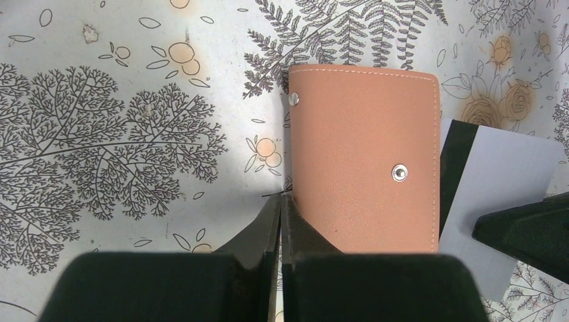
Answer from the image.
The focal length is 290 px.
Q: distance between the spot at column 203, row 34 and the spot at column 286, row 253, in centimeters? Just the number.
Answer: 11.1
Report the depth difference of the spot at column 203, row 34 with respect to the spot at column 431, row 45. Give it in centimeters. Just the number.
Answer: -4.4
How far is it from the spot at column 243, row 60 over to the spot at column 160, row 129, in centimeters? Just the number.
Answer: 5.2
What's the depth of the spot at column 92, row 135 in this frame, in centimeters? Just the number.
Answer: 12.4
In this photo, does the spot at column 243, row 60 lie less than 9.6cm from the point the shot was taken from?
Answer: Nope
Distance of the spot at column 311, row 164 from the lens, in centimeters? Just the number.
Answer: 13.9
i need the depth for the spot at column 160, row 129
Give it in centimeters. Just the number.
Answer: 13.2
